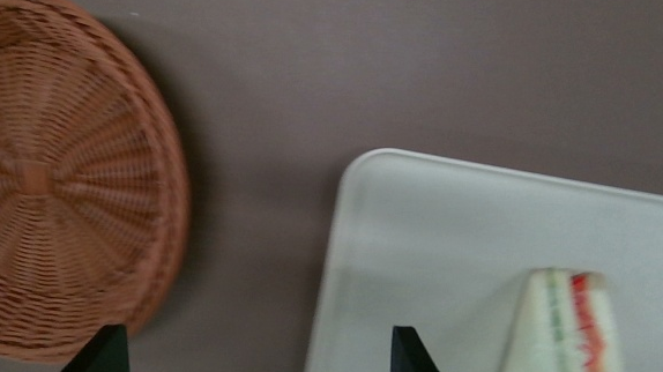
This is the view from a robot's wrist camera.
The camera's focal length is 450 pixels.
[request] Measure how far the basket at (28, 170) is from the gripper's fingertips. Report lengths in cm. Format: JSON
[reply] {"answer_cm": 30.9}
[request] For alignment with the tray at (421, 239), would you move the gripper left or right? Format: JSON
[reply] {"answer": "right"}
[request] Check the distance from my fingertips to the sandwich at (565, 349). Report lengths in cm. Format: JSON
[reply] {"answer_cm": 25.3}
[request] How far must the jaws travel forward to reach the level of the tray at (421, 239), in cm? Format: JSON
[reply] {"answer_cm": 17.9}
